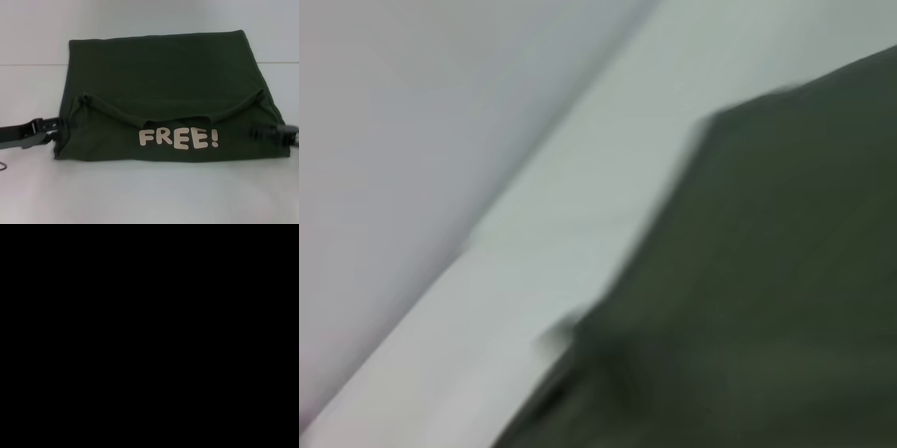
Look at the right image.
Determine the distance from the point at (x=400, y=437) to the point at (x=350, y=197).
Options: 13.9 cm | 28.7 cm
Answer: 28.7 cm
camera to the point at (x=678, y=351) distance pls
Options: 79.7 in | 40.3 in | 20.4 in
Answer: 20.4 in
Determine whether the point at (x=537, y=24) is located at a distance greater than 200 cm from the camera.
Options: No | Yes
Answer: No
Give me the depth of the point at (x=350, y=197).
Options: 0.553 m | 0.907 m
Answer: 0.907 m
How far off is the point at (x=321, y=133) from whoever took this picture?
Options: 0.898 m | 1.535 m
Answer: 0.898 m
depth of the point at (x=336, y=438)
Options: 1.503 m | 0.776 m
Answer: 0.776 m
